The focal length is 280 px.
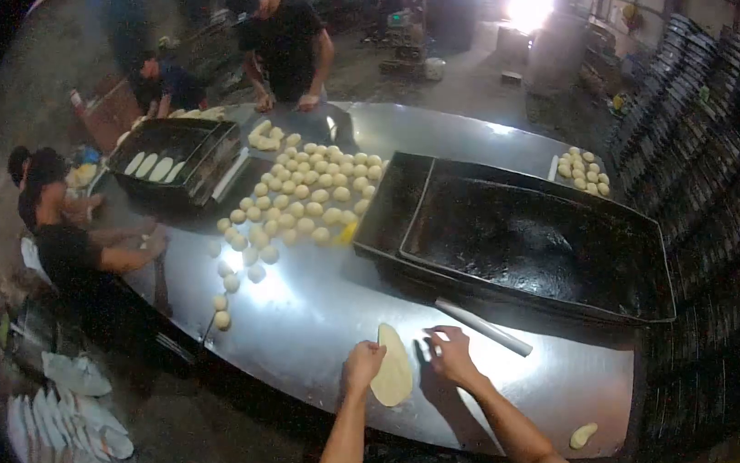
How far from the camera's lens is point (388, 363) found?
0.590 m

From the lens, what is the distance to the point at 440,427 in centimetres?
49.0

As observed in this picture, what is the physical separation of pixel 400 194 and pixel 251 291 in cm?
49.7

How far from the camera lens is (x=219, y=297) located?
0.739 metres

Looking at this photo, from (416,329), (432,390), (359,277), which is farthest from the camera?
(359,277)

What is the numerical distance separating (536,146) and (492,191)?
1.633 feet

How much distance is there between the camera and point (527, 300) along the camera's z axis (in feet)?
1.918

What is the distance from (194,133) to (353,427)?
48.25 inches

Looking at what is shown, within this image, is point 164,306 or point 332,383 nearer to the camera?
point 332,383

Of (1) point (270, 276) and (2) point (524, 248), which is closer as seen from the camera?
(2) point (524, 248)

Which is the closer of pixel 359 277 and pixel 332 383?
pixel 332 383

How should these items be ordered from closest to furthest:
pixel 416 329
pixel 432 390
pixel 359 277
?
pixel 432 390 < pixel 416 329 < pixel 359 277

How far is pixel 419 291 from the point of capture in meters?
0.677

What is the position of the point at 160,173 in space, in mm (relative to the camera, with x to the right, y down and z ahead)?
(-910, -259, 951)

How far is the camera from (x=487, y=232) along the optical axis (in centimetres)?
68.6

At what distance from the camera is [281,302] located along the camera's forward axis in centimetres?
71.8

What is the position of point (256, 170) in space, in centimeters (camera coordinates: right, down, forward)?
(-48.9, -26.4, 112.7)

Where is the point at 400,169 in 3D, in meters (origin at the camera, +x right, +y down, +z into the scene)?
(0.083, -0.171, 0.763)

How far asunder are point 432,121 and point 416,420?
3.735ft

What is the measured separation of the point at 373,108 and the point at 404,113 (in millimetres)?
154

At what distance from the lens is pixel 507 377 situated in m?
0.541

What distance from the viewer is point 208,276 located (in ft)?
2.544

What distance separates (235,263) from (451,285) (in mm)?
633
